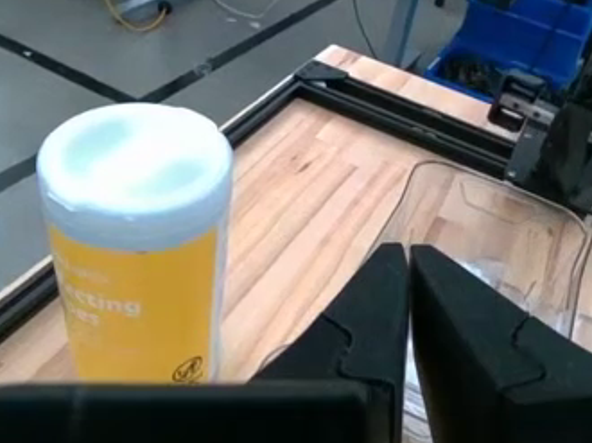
The white lid located at (135, 169) is roughly 10.0 centimetres across.
The distance from the camera to the white lid located at (135, 169) comes out to 31.9 centimetres.
